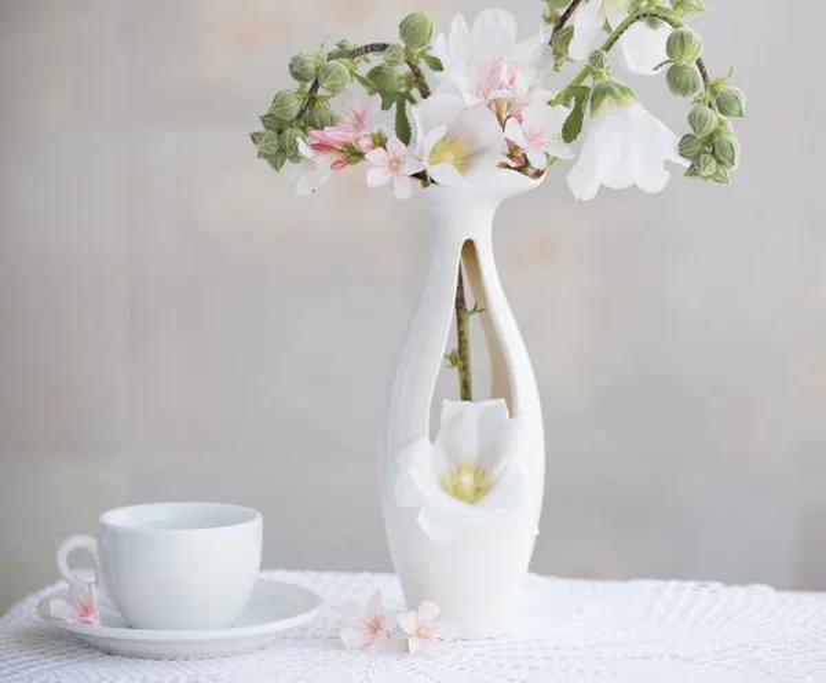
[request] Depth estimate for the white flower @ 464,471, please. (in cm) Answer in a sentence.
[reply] I'd estimate 93.7 cm.
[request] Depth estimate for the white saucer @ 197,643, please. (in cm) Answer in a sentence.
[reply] I'd estimate 88.9 cm.
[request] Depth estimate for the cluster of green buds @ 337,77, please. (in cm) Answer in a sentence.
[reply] I'd estimate 93.1 cm.
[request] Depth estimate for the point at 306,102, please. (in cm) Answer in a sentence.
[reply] I'd estimate 95.8 cm.
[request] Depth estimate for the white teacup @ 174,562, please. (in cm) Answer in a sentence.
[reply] I'd estimate 89.5 cm.
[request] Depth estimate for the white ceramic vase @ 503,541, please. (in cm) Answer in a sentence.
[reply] I'd estimate 93.4 cm.
